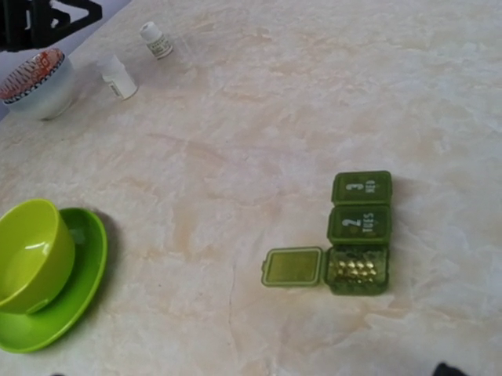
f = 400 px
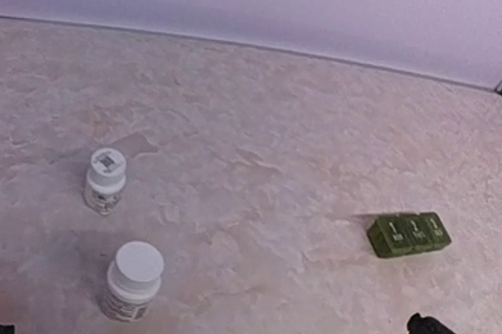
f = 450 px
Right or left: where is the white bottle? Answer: left
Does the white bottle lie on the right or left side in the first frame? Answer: left
